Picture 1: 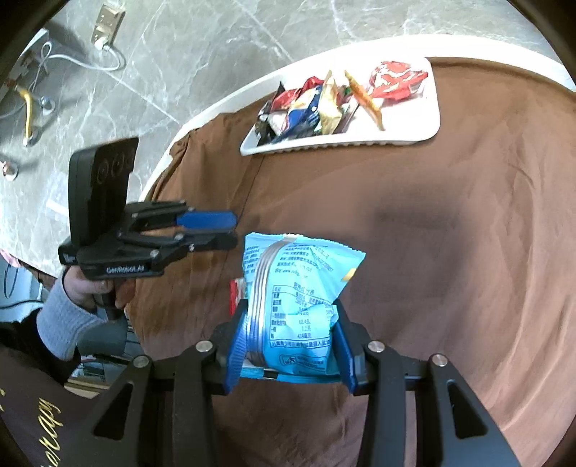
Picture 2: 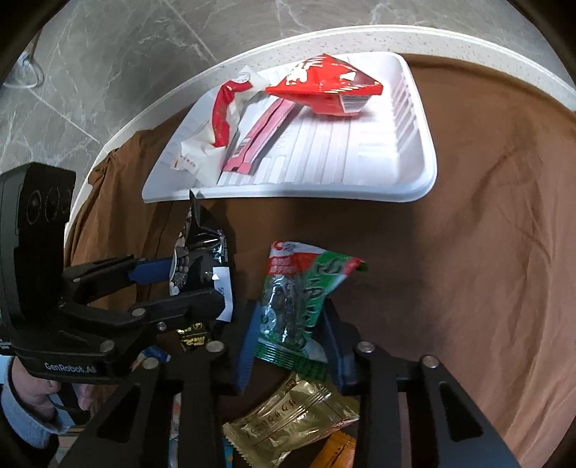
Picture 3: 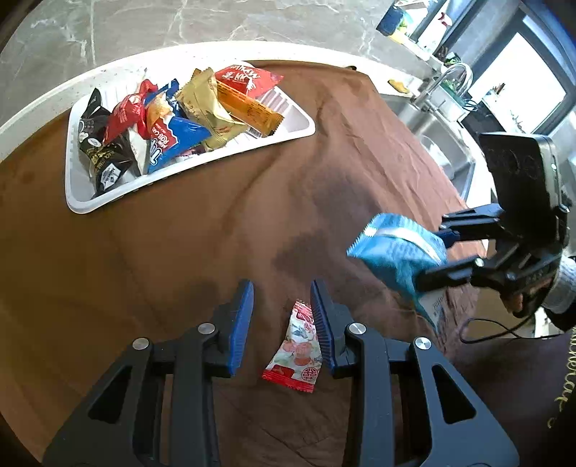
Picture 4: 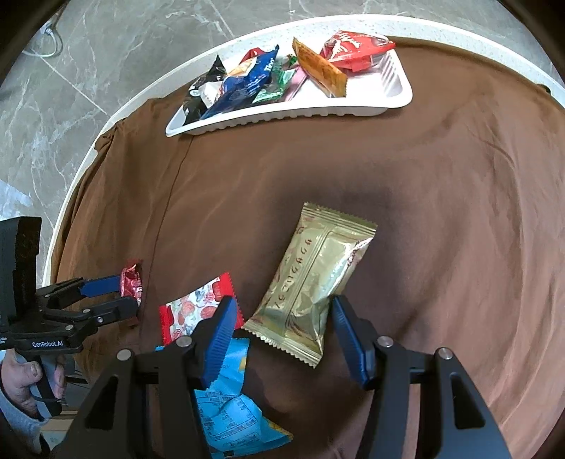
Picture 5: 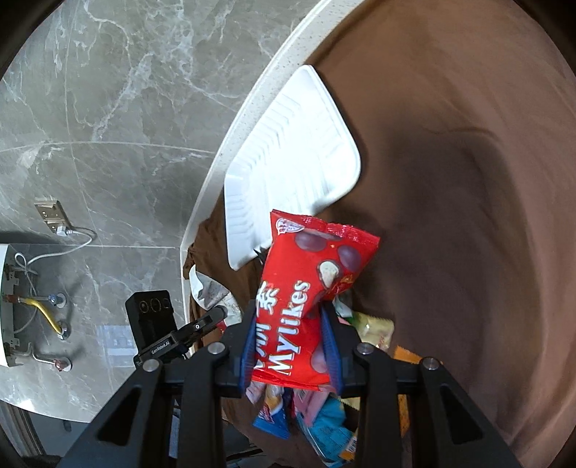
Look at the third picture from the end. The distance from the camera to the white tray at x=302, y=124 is 0.251 meters.
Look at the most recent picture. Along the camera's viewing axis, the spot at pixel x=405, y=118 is 0.149 meters out.
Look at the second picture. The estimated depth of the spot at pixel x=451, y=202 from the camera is 0.114 meters.
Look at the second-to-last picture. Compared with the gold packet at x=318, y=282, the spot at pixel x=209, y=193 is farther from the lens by 0.071 meters.
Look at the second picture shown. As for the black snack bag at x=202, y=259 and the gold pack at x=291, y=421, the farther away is the black snack bag.
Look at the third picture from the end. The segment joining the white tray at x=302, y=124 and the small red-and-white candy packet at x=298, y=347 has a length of 0.242 meters.
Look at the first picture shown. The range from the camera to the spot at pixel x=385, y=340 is 0.141 meters.
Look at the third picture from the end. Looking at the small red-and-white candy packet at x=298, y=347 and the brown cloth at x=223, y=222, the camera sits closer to the small red-and-white candy packet.
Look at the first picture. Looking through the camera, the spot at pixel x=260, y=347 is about 0.097 meters away.
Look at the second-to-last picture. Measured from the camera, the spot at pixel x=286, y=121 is 0.185 meters away.
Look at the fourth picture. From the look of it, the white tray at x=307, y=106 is 0.149 meters from the camera.
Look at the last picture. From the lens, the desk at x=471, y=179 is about 0.109 meters away.
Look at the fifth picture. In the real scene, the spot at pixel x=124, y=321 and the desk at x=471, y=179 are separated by 0.794 meters, point to point.
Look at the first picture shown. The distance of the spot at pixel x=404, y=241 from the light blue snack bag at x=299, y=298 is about 0.111 meters.
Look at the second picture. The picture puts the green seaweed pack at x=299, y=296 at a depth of 0.112 meters.
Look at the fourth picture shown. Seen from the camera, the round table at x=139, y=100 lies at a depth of 0.344 meters.
